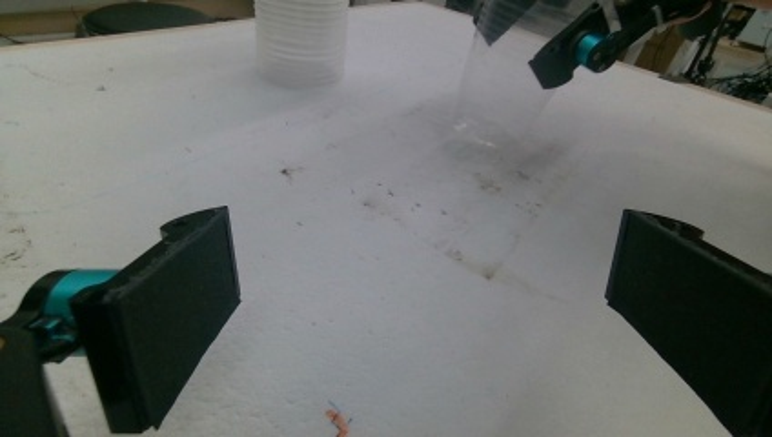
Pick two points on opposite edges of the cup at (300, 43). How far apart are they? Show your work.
True size ≈ 6.6 cm
Endpoints: (257, 43), (345, 43)
Size in pixels = 345 − 257 = 88 px
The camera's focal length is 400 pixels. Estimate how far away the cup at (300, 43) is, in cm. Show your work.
Depth = focal length × true size ÷ size in pixels = 400 × 6.6 ÷ 88 = 30.0 cm
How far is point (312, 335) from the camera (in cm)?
14.3
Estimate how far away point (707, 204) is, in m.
0.260
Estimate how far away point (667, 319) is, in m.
0.080
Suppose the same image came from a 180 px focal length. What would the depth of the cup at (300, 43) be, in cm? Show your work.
Depth = focal length × true size ÷ size in pixels = 180 × 6.6 ÷ 88 = 13.5 cm
